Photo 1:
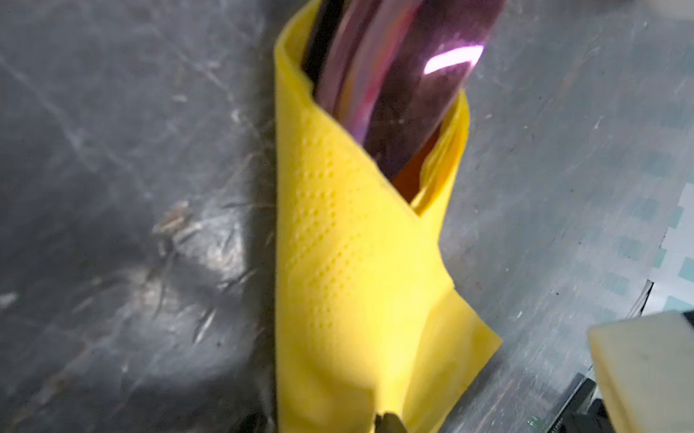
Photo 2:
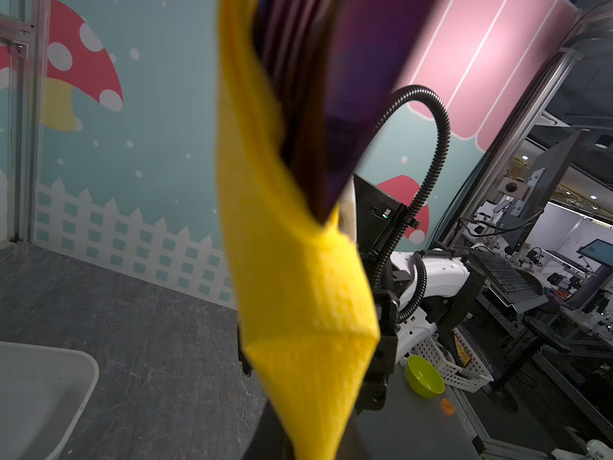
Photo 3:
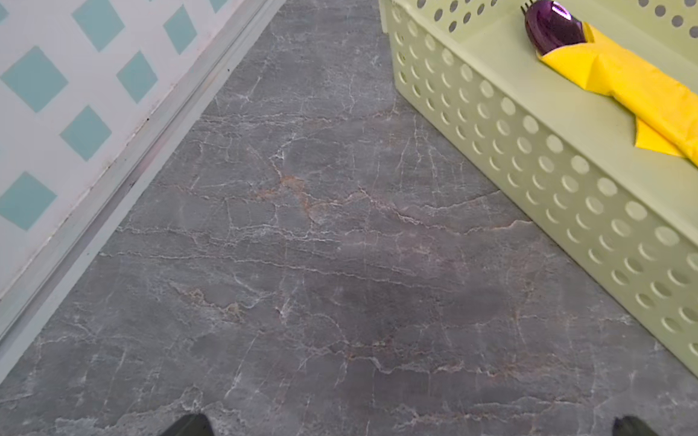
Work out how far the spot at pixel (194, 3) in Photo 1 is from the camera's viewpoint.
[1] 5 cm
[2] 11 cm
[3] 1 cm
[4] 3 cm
[1] 5 cm
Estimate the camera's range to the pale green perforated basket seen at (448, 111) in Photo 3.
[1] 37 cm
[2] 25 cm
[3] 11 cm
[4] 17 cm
[2] 25 cm
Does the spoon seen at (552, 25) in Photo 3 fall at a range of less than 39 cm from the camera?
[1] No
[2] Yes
[2] Yes
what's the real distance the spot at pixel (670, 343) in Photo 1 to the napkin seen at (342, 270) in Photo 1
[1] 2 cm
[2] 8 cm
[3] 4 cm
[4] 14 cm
[2] 8 cm
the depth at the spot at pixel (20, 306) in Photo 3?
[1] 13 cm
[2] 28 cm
[2] 28 cm
